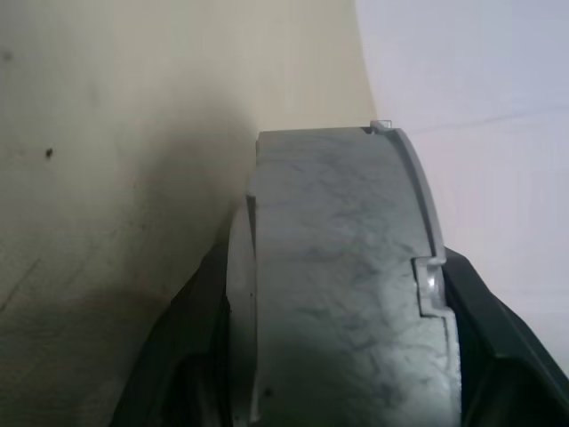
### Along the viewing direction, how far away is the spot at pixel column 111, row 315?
approx. 7.0 cm

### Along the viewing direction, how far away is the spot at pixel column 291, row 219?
approx. 6.3 cm

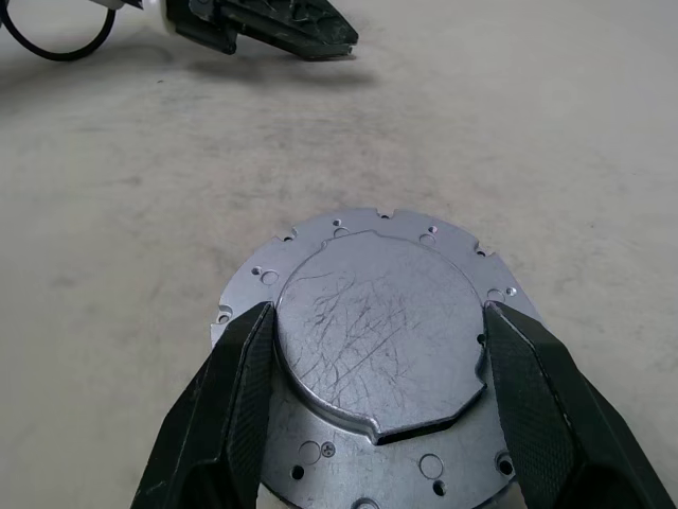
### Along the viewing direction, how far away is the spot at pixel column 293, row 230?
approx. 12.5 cm

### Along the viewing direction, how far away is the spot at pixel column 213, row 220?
approx. 15.7 cm

